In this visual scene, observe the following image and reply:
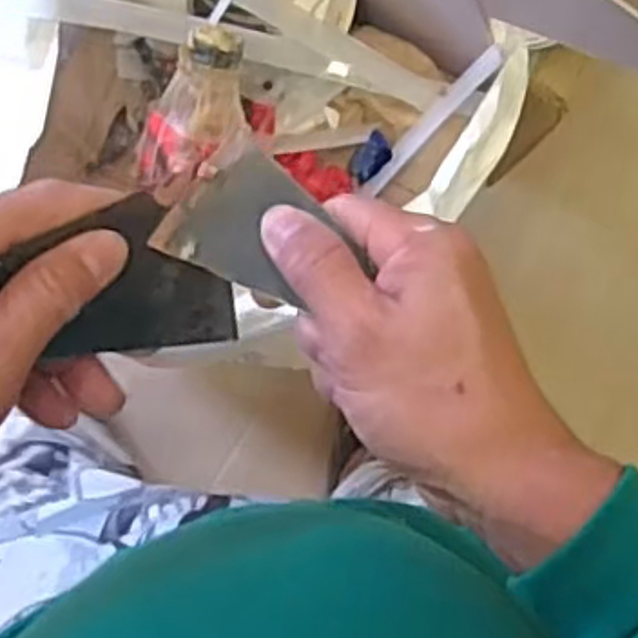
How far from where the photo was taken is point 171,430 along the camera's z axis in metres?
1.332

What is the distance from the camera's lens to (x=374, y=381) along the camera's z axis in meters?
0.352

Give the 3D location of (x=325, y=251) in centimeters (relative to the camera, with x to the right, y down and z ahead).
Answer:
(0.3, -2.5, 37.0)

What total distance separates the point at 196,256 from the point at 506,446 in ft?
0.446

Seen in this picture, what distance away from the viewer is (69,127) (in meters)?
0.668

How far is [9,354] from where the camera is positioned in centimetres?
34.5

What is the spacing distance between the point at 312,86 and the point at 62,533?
0.308m

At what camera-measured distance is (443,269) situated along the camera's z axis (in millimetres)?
358

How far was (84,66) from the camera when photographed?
25.91 inches

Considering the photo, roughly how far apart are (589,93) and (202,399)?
0.619 meters

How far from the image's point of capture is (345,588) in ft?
1.188

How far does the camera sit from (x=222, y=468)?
4.433 ft

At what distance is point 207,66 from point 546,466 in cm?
34.3

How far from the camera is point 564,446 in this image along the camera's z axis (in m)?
0.349

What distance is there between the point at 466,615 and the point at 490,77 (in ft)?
1.257

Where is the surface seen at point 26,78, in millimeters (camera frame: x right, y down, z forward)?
(-166, -139, 599)

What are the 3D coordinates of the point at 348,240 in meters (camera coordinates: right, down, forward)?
(0.011, -0.030, 0.386)
